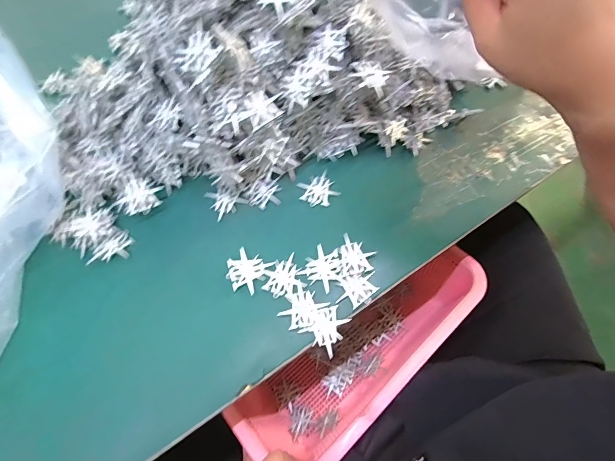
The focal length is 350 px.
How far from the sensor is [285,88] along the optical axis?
0.299 m

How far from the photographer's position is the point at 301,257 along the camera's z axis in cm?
31.4

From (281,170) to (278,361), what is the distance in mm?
175

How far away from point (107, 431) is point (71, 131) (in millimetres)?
276

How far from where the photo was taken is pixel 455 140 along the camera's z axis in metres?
0.362

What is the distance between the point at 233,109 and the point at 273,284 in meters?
0.152

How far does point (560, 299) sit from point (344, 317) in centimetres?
30.5

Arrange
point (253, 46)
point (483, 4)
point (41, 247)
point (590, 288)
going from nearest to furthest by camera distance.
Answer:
1. point (483, 4)
2. point (253, 46)
3. point (41, 247)
4. point (590, 288)

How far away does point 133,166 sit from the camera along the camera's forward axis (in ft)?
1.092

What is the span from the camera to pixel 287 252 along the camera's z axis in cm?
31.7

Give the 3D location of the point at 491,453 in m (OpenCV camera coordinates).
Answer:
(0.097, 0.117, 0.180)

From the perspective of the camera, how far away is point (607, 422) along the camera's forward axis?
0.535 feet

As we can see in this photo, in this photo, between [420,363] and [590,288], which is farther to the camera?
[590,288]

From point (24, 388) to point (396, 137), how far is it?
1.309 ft

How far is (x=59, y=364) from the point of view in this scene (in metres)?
0.300

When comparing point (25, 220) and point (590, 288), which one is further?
point (590, 288)

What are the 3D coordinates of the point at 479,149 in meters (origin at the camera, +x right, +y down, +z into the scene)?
(0.182, -0.086, 0.362)

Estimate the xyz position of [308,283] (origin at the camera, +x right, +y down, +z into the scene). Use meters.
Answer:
(0.001, 0.046, 0.304)

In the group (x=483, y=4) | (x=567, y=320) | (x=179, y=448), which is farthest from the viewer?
(x=179, y=448)

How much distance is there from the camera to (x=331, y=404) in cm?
39.4

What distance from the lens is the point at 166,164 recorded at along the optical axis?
1.091 feet

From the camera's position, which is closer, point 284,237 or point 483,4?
point 483,4

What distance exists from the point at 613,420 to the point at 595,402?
0.50 inches
